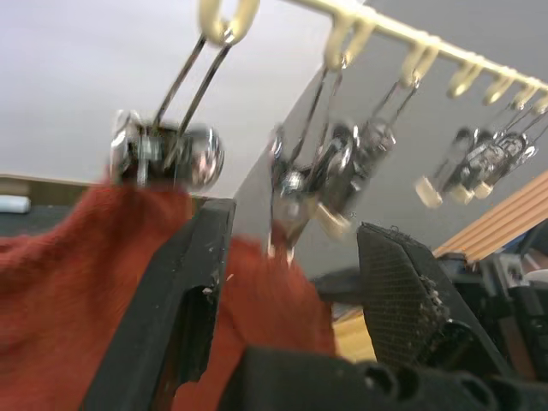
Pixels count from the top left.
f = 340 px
Query: Tell me whether the spot at (181, 352) is closer to the camera than the spot at (135, 384).
a: No
b: Yes
Result: a
Query: Along the viewing direction, how far away is the spot at (420, 348)?
a: 3 inches
b: 5 inches
Result: a
Query: Find the depth of the spot at (411, 263).
a: 2 inches
b: 3 inches
Result: b
Query: What is the depth value of the spot at (377, 318)?
a: 5 inches
b: 2 inches
c: 3 inches
d: 1 inch
Result: c
Query: depth of the spot at (394, 259)
a: 7 inches
b: 3 inches
c: 2 inches
Result: b
